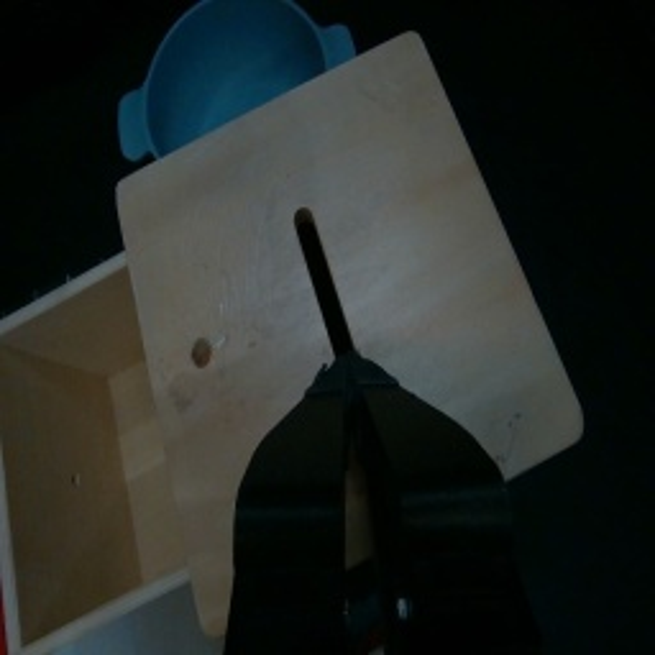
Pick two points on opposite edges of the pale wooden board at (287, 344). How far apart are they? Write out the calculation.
Real span ~ 14.6 cm
Edge pixels: (158, 401), (511, 246)
Span in the image = sqrt((511 - 158)**2 + (401 - 246)**2) = 386 px
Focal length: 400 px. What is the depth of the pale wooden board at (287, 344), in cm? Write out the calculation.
Distance = focal length * real span / span in the image = 400 * 14.6 / 386 = 15.1 cm
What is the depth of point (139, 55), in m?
0.33
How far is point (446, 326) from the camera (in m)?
0.15
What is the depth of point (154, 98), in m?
0.26
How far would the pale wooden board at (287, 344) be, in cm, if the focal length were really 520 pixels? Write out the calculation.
Distance = focal length * real span / span in the image = 520 * 14.6 / 386 = 19.7 cm
